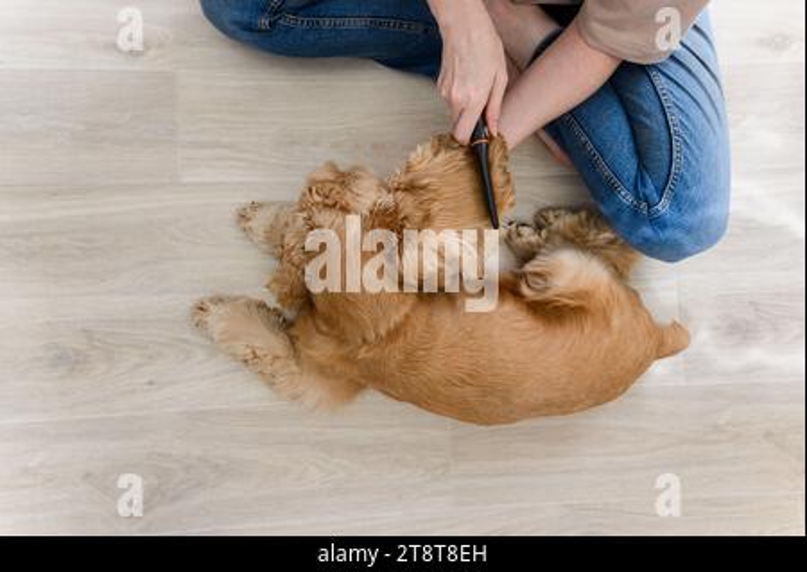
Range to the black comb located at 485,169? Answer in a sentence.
Seen from the camera, the black comb located at 485,169 lies at a depth of 1360 millimeters.

